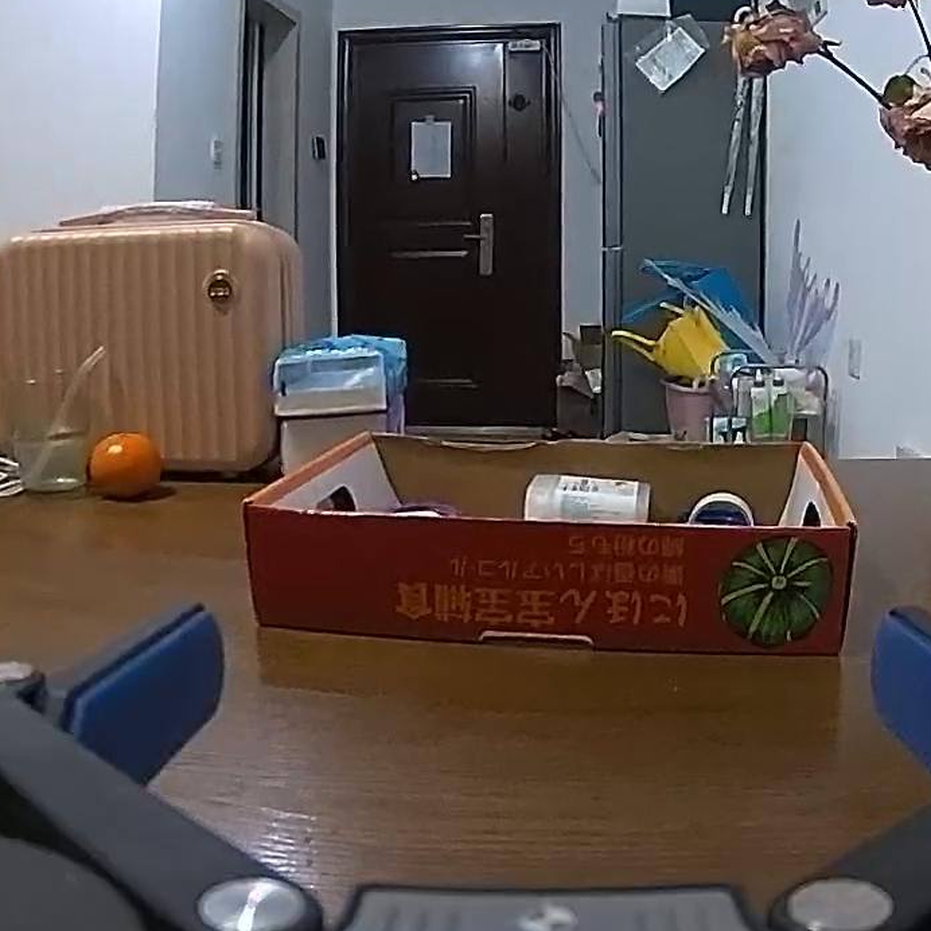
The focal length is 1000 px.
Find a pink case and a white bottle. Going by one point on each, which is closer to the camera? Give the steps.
Pink case: pixel (144, 334), depth ~ 86.3 cm
White bottle: pixel (587, 497), depth ~ 67.2 cm
Compare the depths: 67.2 < 86.3
Answer: white bottle
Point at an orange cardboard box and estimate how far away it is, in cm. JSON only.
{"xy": [548, 598], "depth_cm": 51.0}
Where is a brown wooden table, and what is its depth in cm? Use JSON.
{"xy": [548, 737], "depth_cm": 41.7}
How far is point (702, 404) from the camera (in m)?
2.917
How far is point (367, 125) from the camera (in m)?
5.167
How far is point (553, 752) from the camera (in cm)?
40.4
